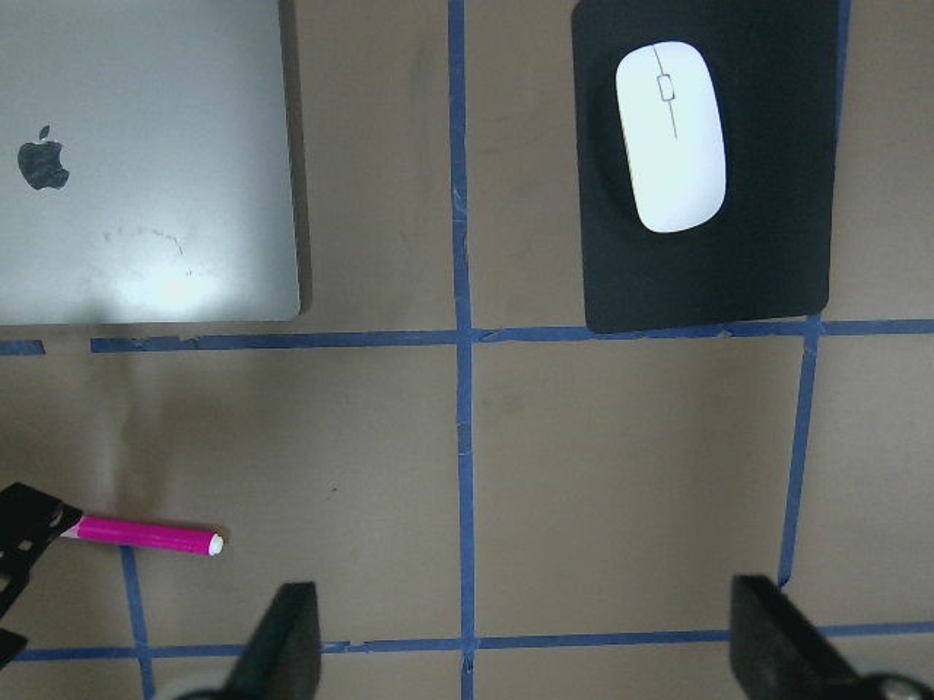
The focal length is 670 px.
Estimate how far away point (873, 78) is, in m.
0.423
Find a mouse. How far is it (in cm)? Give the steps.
Location: (666, 98)
Opposite edges: (657, 44), (689, 228)
Apparent span = sqrt((689 - 657)**2 + (228 - 44)**2) = 187 px
Physical span ~ 11.2 cm
Depth = focal length * physical span / apparent span = 670 * 11.2 / 187 = 40.1 cm
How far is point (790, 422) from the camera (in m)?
0.478
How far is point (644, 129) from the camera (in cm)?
40.2
